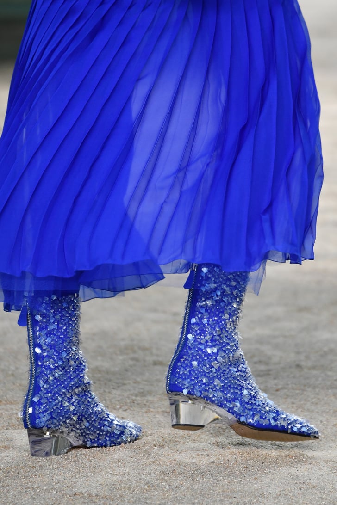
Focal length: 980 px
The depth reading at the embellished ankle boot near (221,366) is 5.7 ft.
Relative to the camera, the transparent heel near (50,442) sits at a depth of 5.7 ft.
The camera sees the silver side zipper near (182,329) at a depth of 5.8 ft.
